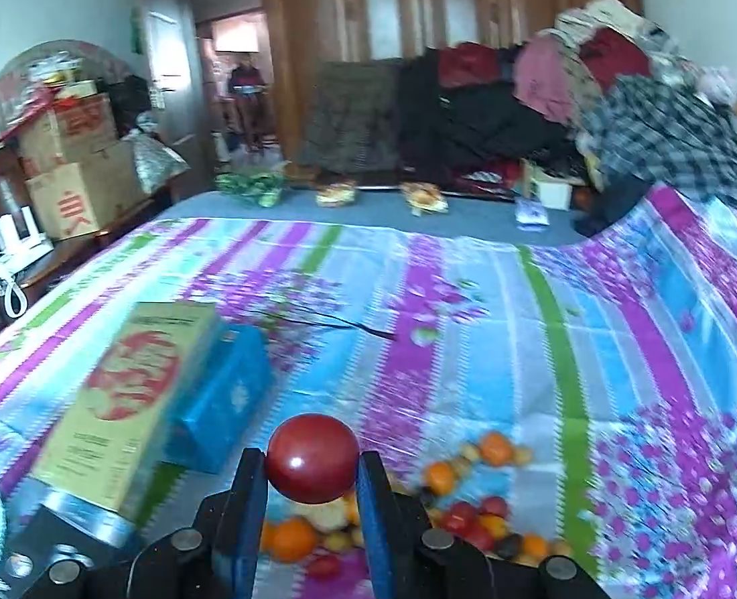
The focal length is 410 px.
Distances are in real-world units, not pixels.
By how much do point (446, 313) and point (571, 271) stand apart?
364 millimetres

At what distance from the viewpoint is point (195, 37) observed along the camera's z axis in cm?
222.4

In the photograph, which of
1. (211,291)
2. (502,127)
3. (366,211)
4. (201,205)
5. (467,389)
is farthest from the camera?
(502,127)

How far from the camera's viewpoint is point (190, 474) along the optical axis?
381 mm

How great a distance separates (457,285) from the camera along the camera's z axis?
29.81 inches

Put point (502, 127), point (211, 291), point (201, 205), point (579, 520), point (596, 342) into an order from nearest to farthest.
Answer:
point (579, 520) < point (596, 342) < point (211, 291) < point (201, 205) < point (502, 127)

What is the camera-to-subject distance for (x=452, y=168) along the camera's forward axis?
152.0 cm

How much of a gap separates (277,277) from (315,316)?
0.167m

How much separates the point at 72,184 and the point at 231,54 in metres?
1.827

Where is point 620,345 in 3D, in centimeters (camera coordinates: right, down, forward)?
(42.4, 6.0, 59.4)

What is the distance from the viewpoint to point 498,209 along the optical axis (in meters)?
1.168

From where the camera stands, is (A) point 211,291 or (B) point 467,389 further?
(A) point 211,291

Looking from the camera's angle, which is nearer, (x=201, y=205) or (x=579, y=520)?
(x=579, y=520)

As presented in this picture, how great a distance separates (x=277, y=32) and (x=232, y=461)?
2.078 m

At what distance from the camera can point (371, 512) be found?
0.284ft

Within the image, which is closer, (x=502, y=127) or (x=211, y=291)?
(x=211, y=291)

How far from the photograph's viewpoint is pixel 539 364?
0.558 m

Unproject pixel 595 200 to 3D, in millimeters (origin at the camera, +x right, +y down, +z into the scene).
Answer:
(618, -285, 975)

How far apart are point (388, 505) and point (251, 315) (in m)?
0.611

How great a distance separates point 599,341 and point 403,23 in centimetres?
176.1

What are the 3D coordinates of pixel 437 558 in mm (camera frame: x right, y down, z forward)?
(15, 48, 66)

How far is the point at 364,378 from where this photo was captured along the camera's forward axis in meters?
0.535

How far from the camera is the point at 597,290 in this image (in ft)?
2.486
